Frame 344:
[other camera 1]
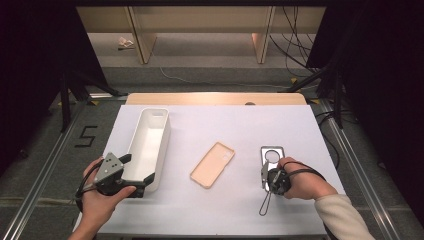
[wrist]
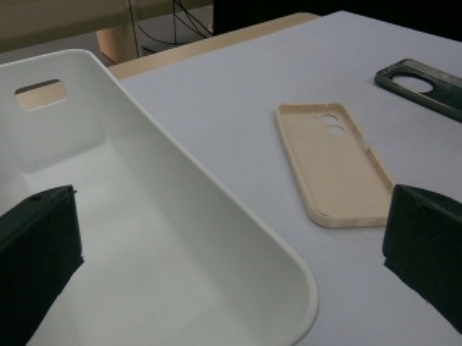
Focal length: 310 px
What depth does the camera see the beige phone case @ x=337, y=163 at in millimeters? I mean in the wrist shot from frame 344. Roughly 305mm.
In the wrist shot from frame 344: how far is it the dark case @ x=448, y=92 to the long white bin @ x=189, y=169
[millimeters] Roughly 384mm.
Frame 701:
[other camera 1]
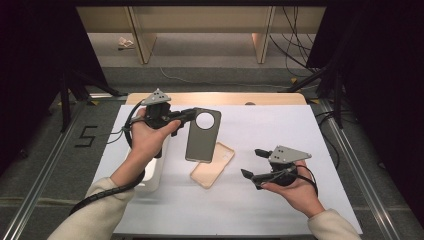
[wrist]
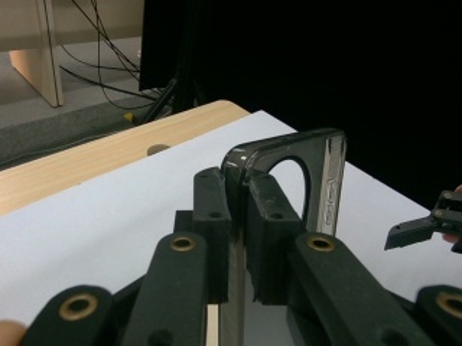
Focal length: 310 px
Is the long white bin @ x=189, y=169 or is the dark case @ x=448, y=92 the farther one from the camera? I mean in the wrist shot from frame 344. The dark case.
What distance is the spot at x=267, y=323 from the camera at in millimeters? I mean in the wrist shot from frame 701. Roughly 117mm.
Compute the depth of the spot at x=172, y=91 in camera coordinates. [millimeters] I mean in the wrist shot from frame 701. Roughly 1516mm.
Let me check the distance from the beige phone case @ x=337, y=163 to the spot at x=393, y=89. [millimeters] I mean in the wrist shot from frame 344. Roughly 179mm.
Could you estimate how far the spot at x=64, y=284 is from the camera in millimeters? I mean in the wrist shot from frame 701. Roughly 290mm.
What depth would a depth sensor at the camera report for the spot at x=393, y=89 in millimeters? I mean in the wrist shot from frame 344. Roughly 412mm.
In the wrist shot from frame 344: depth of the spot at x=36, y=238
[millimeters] Roughly 66mm.
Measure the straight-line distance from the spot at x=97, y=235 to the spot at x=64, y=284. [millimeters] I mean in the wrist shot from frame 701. Roughly 64mm.
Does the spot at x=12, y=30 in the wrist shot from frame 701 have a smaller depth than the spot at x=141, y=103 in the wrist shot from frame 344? No.
